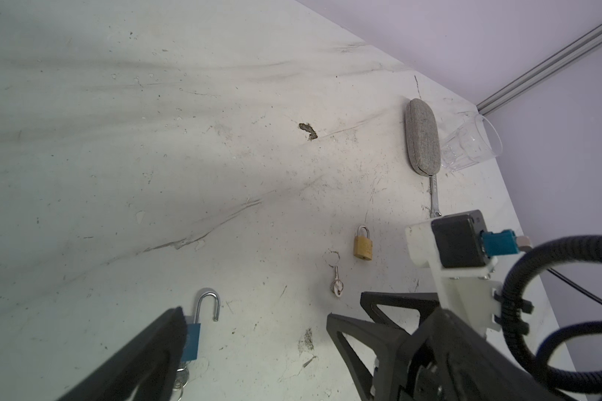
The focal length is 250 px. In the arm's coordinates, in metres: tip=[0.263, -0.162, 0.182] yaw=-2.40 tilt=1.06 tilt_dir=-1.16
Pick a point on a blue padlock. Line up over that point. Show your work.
Blue padlock: pixel (192, 347)
Where the gripper would land: (214, 330)
Gap right in the picture ≈ -0.016 m
Gap up in the picture ≈ -0.011 m
Picture right, in the arm's axes = (cos(yaw), sin(yaw)) = (cos(-2.40), sin(-2.40)) = (-0.737, -0.675)
Picture up, in the arm's axes = (-sin(yaw), cos(yaw)) = (0.675, -0.737)
Move = gap right · picture right + gap up · picture up = -0.016 · (-0.737, -0.675) + (-0.011) · (0.675, -0.737) = (0.004, 0.019) m
Goal = tip + move = (0.263, -0.162) + (0.004, 0.019) = (0.267, -0.143) m
Distance to move = √(0.004² + 0.019²) = 0.019 m
Lined up before moving (within 0.02 m)? 0.019 < 0.02, so yes
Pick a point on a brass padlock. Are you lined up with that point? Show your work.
Brass padlock: pixel (363, 243)
Where the gripper would land: (214, 330)
Gap right in the picture ≈ 0.167 m
Gap up in the picture ≈ 0.091 m
Picture right, in the arm's axes = (cos(yaw), sin(yaw)) = (cos(-2.40), sin(-2.40)) = (-0.737, -0.675)
Picture up, in the arm's axes = (-sin(yaw), cos(yaw)) = (0.675, -0.737)
Move = gap right · picture right + gap up · picture up = 0.167 · (-0.737, -0.675) + 0.091 · (0.675, -0.737) = (-0.062, -0.180) m
Goal = tip + move = (0.263, -0.162) + (-0.062, -0.180) = (0.201, -0.342) m
Distance to move = √((-0.062)² + (-0.180)²) = 0.190 m
Lined up (within 0.02 m)? 0.190 ≥ 0.02, so no
